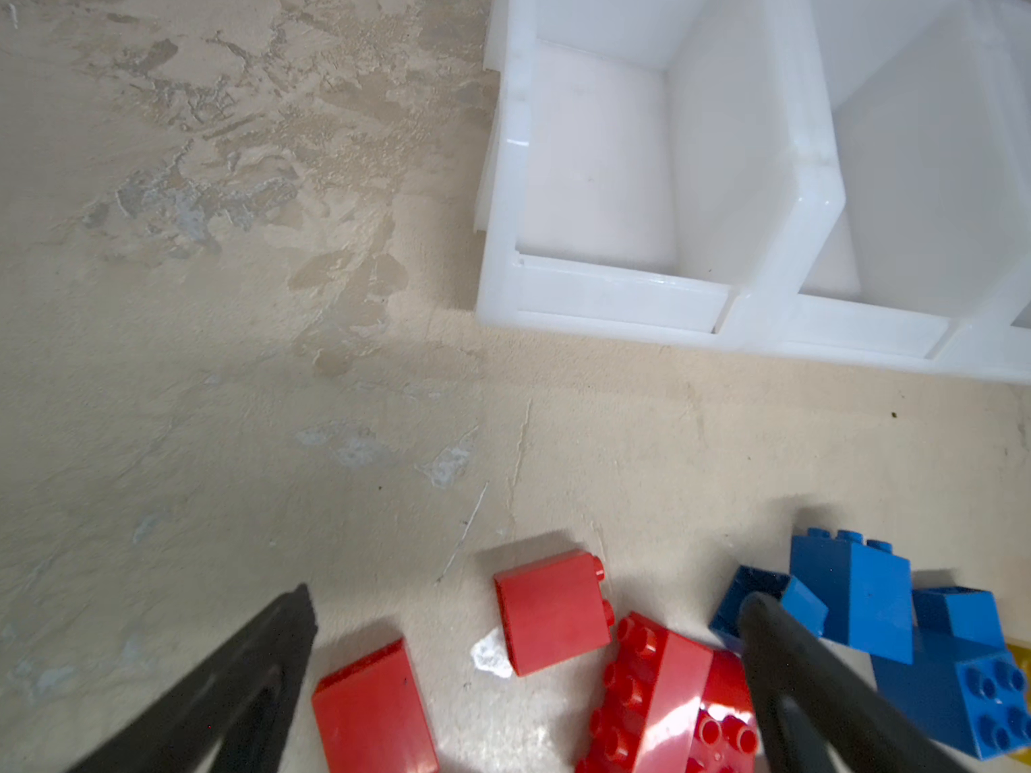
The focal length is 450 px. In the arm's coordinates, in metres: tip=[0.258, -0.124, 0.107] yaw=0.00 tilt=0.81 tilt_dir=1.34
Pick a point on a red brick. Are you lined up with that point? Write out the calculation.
Red brick: pixel (551, 608)
Where the gripper would land if it went straight down: (470, 579)
Gap right in the image ≈ 0.029 m
Gap up in the image ≈ -0.009 m
Image right, in the arm's axes = (cos(yaw), sin(yaw)) = (cos(0.00), sin(0.00)) = (1.000, 0.000)
Image up, in the arm's axes = (-sin(yaw), cos(yaw)) = (0.000, 1.000)
Move = gap right × image right + gap up × image up = 0.029 × (1.000, 0.000) + (-0.009) × (0.000, 1.000) = (0.029, -0.009) m
Goal = tip + move = (0.258, -0.124) + (0.029, -0.009) = (0.287, -0.133) m
Length of the move = √(0.029² + (-0.009)²) = 0.030 m
Lined up (within 0.02 m)? 0.030 ≥ 0.02, so no
